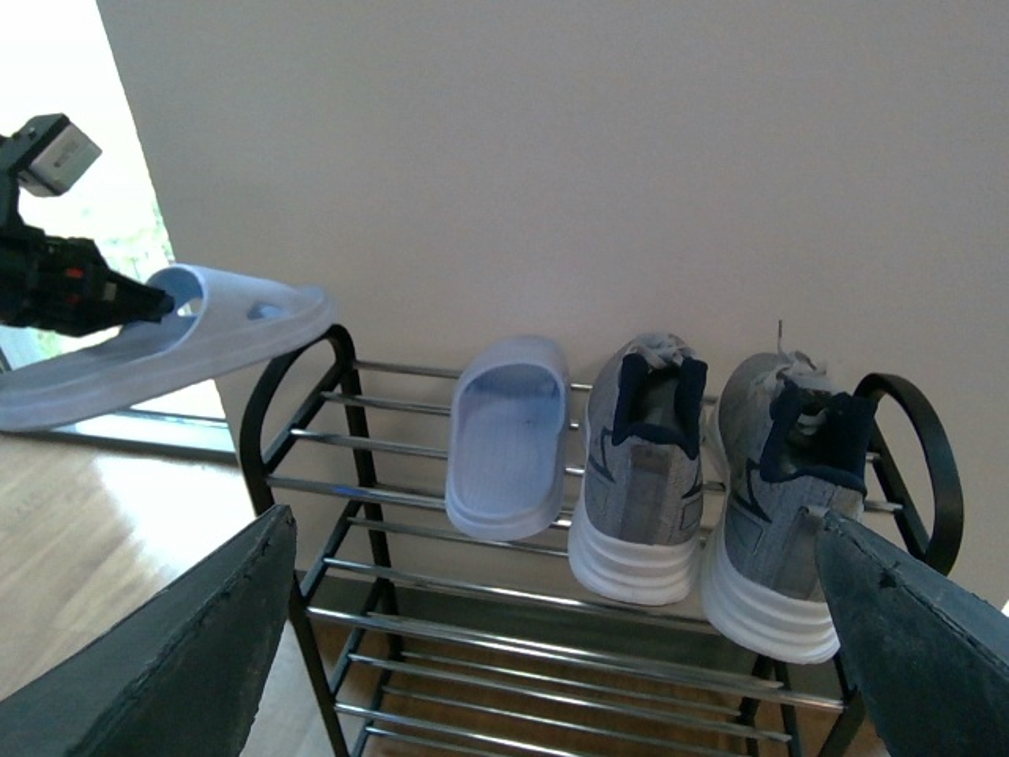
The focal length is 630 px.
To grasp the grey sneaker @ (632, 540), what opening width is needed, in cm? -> 7.4 centimetres
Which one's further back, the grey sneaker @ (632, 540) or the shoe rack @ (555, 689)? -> The shoe rack
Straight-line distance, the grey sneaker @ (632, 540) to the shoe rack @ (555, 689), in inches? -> 24.7 inches
